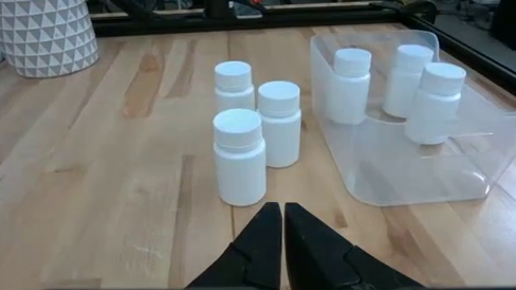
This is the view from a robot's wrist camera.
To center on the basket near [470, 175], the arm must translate right.
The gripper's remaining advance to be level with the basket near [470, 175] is six inches.
